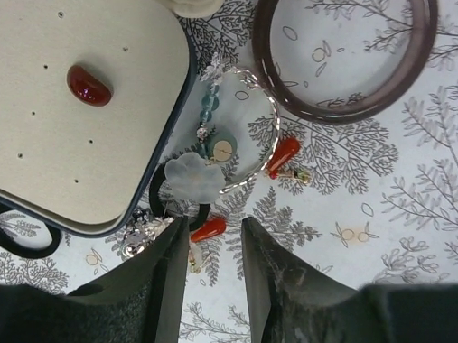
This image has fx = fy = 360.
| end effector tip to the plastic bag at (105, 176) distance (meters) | not in frame |
| forward distance from the jaw tips along the tool axis to the red drop earring at (209, 227) (meters) | 0.022 |
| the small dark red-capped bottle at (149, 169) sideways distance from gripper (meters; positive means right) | small dark red-capped bottle not visible |
| the red bead at (89, 86) lateral side relative to the gripper | left |
